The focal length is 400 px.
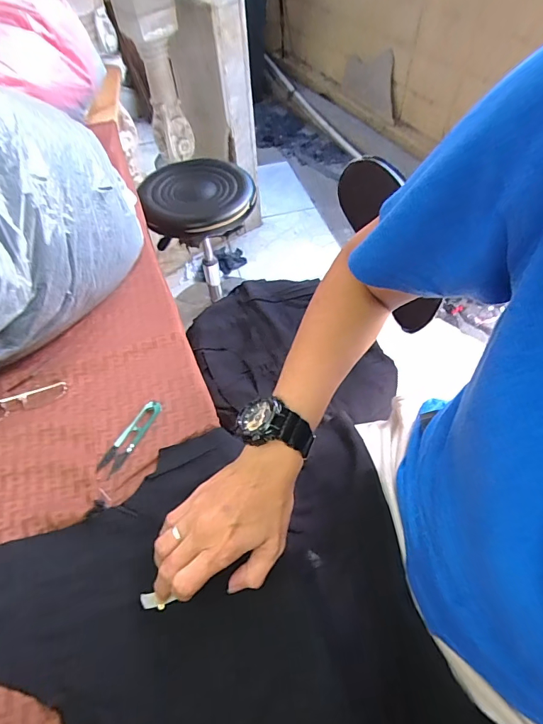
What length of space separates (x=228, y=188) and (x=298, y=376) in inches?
32.98

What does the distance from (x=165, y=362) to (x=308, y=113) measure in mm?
2179

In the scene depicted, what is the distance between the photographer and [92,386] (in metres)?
0.516

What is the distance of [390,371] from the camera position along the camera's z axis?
696 mm

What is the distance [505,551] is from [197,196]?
101.2cm

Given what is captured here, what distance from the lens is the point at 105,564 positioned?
0.386m

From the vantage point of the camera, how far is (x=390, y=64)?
192.9cm

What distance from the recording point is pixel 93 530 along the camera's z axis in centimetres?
40.2

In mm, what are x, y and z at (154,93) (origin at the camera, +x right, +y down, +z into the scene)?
(-392, -898, 1348)

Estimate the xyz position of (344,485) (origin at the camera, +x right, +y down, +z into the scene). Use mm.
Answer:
(91, 154, 504)

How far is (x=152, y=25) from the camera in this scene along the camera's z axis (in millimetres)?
1199

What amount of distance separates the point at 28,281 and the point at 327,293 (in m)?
0.315

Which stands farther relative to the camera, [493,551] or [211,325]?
[211,325]

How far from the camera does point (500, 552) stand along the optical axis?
29.0 centimetres

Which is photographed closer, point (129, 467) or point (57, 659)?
point (57, 659)

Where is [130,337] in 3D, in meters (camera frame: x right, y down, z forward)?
(-0.197, -0.033, 0.559)

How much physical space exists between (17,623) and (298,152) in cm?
216.1

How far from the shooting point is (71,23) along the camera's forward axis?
2.604ft

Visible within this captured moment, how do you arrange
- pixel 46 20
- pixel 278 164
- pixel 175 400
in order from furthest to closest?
pixel 278 164, pixel 46 20, pixel 175 400

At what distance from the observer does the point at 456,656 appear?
15.41 inches

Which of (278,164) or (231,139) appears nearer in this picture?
(231,139)

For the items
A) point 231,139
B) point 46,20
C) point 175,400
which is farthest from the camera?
point 231,139

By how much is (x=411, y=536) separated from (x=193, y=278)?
1284mm
